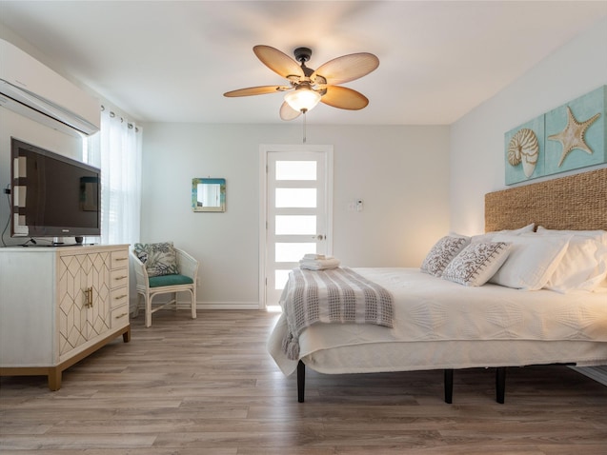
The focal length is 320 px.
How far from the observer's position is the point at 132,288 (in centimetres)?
395

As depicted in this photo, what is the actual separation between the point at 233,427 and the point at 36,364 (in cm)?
137

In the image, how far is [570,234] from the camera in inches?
86.0

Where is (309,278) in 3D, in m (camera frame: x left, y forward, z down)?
(-0.04, 2.37, 0.37)

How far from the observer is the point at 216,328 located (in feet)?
11.2

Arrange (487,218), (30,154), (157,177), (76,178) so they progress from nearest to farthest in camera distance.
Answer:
(30,154) < (76,178) < (487,218) < (157,177)

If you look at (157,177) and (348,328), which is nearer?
(348,328)

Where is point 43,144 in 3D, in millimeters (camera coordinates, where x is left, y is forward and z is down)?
(2088, 2599, -670)

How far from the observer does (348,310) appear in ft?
6.08

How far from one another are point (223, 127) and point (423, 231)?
3028 mm

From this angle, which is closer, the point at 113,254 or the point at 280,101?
the point at 113,254

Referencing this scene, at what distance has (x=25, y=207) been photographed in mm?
2108

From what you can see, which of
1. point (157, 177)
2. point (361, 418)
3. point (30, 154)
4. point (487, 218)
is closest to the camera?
point (361, 418)

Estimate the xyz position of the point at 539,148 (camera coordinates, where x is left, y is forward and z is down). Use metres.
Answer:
(-1.96, 2.68, -0.66)

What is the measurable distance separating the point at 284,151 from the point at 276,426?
334cm

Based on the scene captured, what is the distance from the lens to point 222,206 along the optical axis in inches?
168

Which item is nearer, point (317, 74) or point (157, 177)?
point (317, 74)

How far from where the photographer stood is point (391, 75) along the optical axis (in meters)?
2.95

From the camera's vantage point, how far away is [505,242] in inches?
94.8

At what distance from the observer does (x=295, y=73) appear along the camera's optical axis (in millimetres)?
2205

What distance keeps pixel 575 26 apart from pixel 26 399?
4.32 m

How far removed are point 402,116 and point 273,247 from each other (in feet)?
7.68

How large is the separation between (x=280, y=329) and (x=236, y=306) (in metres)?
2.41
